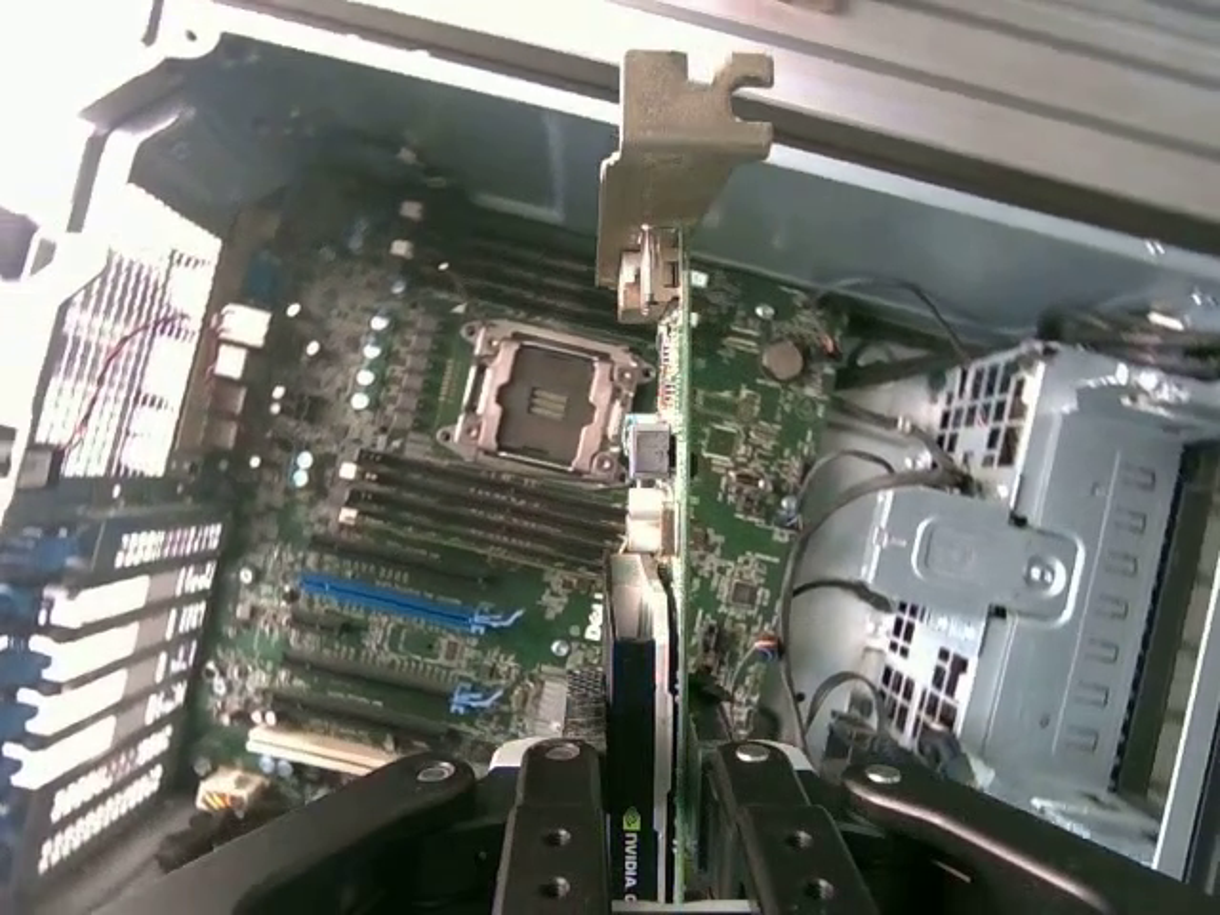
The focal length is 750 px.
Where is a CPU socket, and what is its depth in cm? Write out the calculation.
Pixel: (548, 391)
Endpoints: (533, 463), (562, 333)
Apparent size = sqrt((562 - 533)^2 + (463 - 333)^2) = 133 px
Real size ≈ 6.9 cm
Distance = focal length * real size / apparent size = 750 * 6.9 / 133 = 38.9 cm
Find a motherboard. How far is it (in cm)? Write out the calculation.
Pixel: (454, 414)
Endpoints: (228, 477), (788, 545)
Apparent size = sqrt((788 - 228)^2 + (545 - 477)^2) = 564 px
Real size ≈ 29.1 cm
Distance = focal length * real size / apparent size = 750 * 29.1 / 564 = 38.7 cm
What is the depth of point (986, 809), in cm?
9.0
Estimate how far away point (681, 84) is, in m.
0.115
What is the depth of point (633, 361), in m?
0.387
